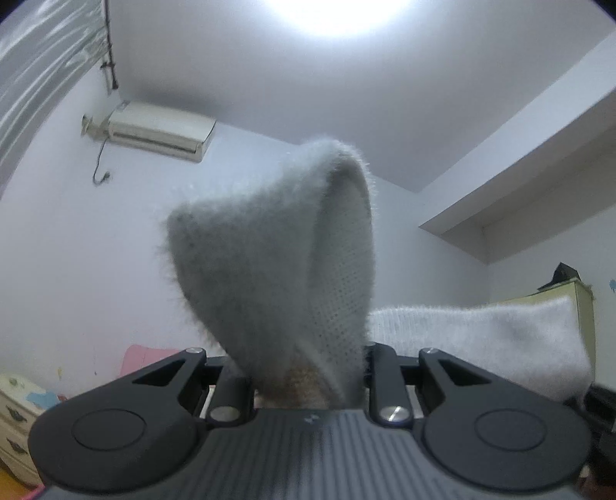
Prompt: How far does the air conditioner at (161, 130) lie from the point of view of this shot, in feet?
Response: Around 5.3 ft.

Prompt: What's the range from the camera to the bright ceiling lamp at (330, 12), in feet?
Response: Around 3.6 ft.

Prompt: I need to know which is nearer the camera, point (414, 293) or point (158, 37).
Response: Point (158, 37).

